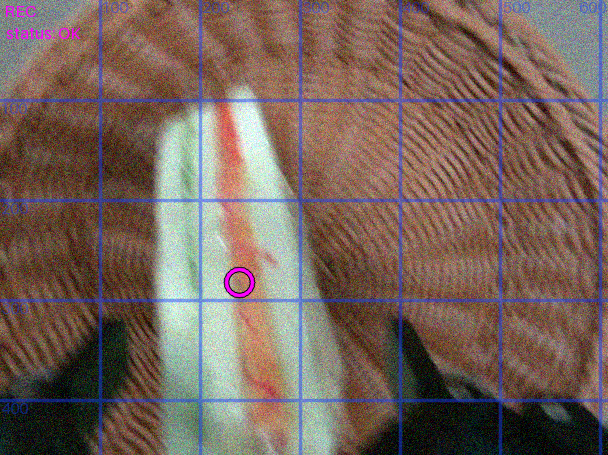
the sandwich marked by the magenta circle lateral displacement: left: 0.2 in
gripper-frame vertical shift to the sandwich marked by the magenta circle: up: 0.9 in
